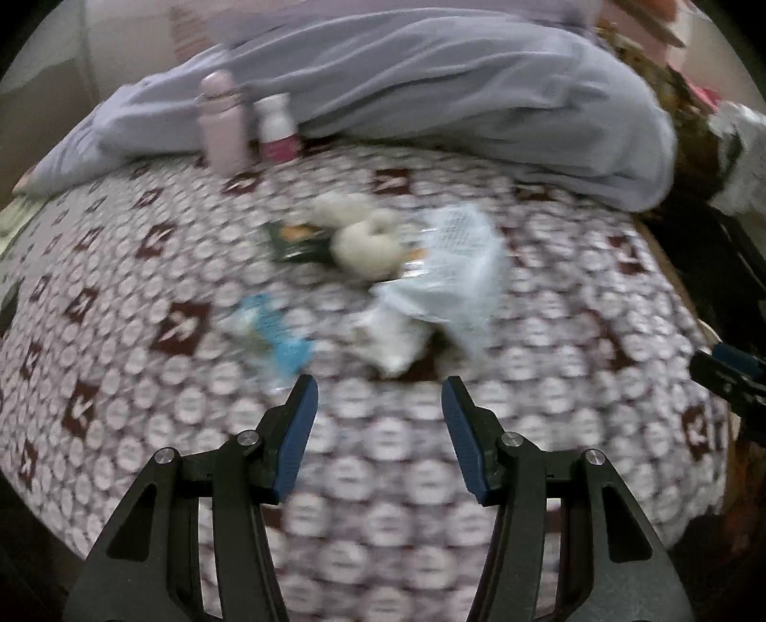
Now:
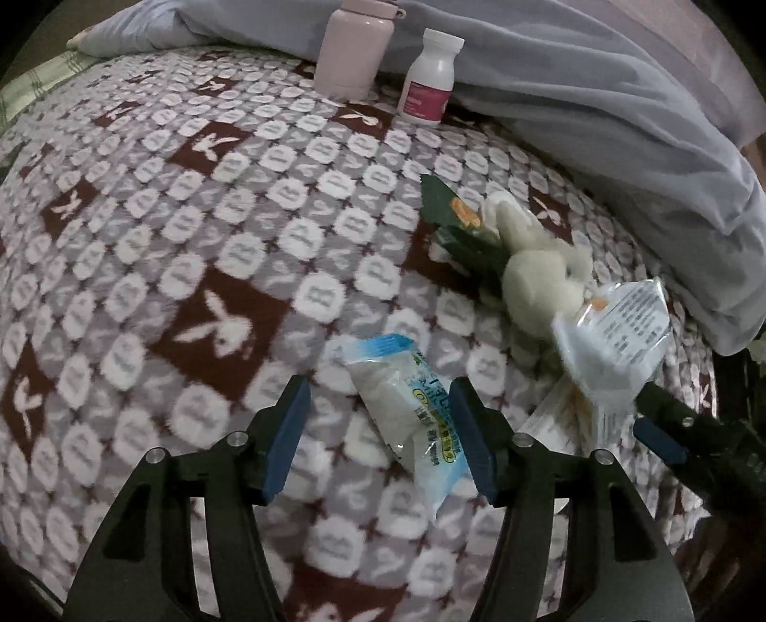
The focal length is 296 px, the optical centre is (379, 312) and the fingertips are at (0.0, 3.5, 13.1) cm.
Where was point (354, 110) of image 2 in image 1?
[238, 179]
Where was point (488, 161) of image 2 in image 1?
[334, 170]
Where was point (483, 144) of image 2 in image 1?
[330, 158]
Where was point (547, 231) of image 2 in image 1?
[379, 199]
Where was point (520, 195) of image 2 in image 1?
[364, 180]
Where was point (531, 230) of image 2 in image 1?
[346, 211]
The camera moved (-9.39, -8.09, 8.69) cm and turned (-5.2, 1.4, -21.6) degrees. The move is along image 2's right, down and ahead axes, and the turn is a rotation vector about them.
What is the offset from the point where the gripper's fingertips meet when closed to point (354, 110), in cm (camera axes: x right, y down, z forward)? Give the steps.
In image 1: (238, 179)
Lens distortion: too large to triangulate
Estimated depth ≈ 23.4 cm
Right of the camera ≈ -2.4 cm
Down from the camera ≈ -19.3 cm
From the fingertips = (right, down, depth) − fingertips = (-2.4, -19.3, 23.4) − (0.0, 3.5, 13.1) = (-2.4, -22.8, 10.3) cm
If I closed now, would that point be between the fingertips? no
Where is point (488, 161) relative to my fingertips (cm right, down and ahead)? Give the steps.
In image 1: (334, 170)
Lens distortion: too large to triangulate
Estimated depth ≈ 24.7 cm
Right of the camera ≈ 10.6 cm
Down from the camera ≈ -14.7 cm
From the fingertips = (right, down, depth) − fingertips = (10.6, -14.7, 24.7) − (0.0, 3.5, 13.1) = (10.6, -18.2, 11.6) cm
If I closed now, would that point be between the fingertips? no
